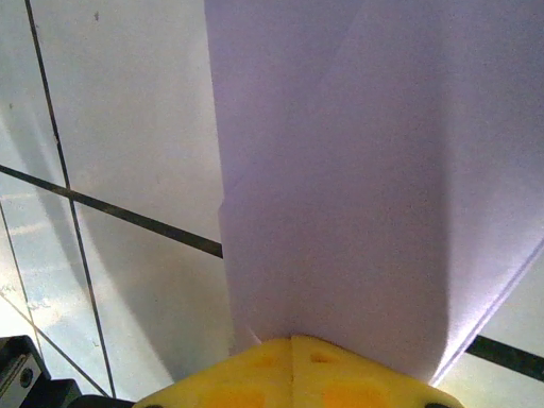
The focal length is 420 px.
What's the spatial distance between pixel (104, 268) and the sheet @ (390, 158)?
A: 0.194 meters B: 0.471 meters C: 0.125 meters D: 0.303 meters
C: 0.125 meters
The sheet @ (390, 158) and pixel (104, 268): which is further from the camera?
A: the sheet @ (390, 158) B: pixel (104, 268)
B: pixel (104, 268)
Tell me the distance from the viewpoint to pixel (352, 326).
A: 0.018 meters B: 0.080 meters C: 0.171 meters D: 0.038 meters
B: 0.080 meters
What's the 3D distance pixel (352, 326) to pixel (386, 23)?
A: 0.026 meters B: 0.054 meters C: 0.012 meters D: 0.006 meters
B: 0.054 meters
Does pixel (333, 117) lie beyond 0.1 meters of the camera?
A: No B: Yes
A: No
